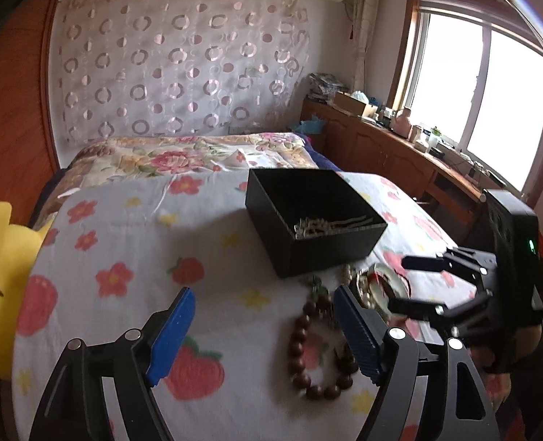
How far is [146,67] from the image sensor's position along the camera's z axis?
127.9 cm

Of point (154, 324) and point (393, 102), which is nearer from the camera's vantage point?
point (154, 324)

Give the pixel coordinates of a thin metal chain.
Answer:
(324,224)

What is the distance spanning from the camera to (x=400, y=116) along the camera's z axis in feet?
4.514

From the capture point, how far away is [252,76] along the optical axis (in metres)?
1.712

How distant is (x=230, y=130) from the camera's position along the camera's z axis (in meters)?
1.983

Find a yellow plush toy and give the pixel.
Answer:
(1,285)

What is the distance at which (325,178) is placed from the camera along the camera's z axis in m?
0.314

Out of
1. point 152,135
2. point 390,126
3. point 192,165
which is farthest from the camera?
point 152,135

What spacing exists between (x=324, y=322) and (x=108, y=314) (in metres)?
0.196

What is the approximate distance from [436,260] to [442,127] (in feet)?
6.110

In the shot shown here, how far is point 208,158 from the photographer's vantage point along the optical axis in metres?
1.017

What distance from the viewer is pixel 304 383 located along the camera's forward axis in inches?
5.10

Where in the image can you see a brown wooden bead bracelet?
[299, 350]

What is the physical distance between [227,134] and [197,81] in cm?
60.8

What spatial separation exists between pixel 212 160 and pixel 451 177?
131.4 cm

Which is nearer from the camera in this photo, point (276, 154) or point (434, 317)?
point (434, 317)

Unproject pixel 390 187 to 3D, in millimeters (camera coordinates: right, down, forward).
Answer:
(277, -80, 465)

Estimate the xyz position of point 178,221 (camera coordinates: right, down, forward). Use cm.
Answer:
(-11.3, 0.0, 25.6)

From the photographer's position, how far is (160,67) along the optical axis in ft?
4.385

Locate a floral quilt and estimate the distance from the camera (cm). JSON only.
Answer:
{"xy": [192, 154], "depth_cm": 104.7}
